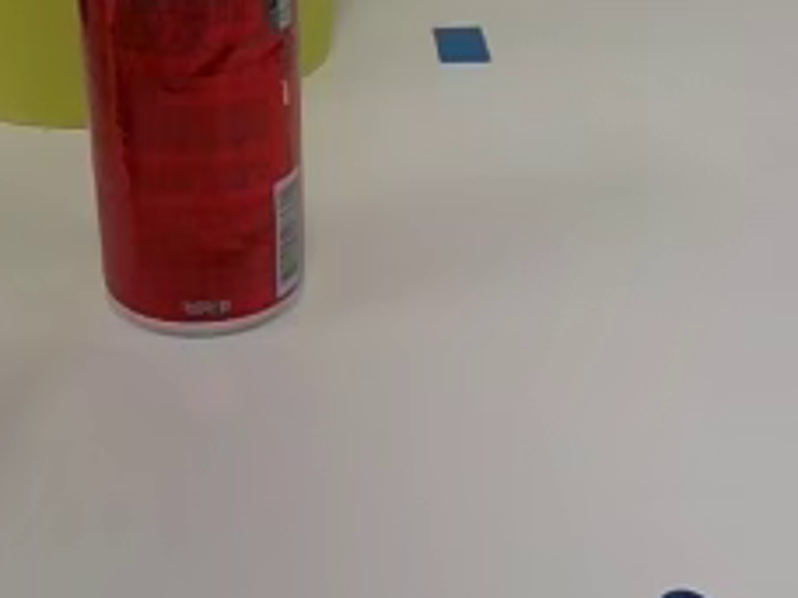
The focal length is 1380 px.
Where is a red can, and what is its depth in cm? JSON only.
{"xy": [190, 96], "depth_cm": 31.3}
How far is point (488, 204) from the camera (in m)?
0.406
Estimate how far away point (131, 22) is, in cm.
30.7
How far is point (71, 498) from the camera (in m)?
0.293
